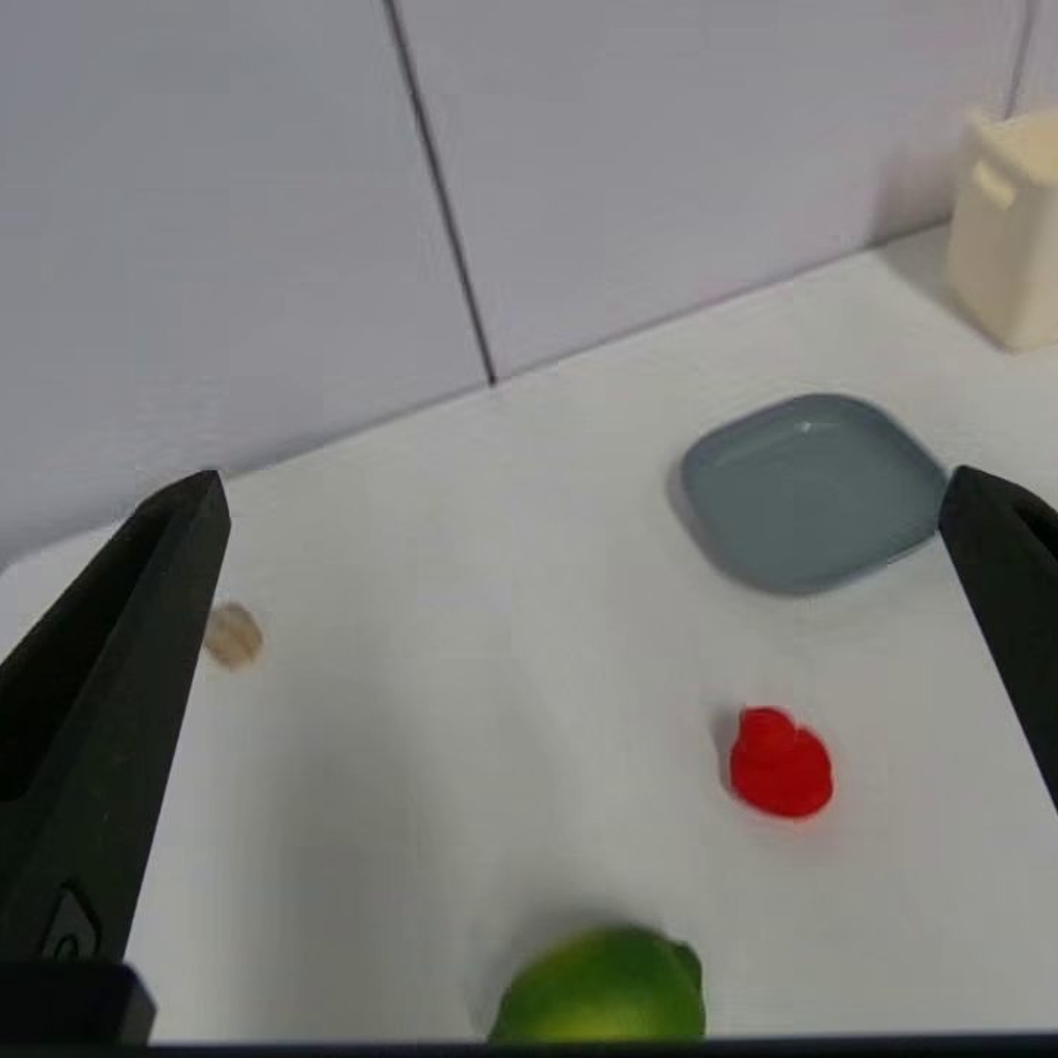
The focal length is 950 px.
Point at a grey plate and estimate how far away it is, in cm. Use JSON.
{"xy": [808, 479], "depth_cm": 56.2}
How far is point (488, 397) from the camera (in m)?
0.675
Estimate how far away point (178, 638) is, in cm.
10.3
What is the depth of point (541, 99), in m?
0.554
